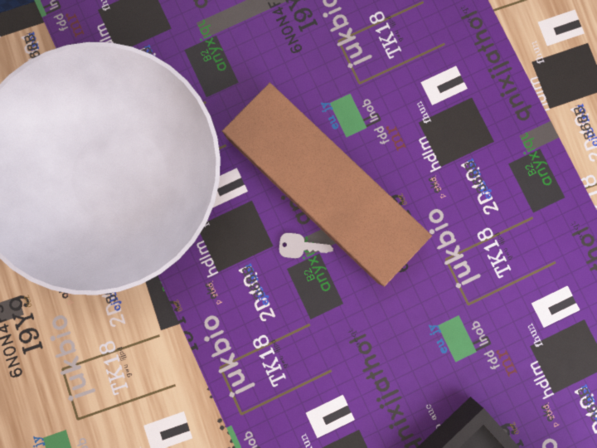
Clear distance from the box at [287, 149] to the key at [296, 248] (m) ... 0.004
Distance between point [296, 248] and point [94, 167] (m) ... 0.181
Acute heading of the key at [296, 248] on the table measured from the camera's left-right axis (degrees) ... 6
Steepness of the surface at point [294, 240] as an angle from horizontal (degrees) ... 0
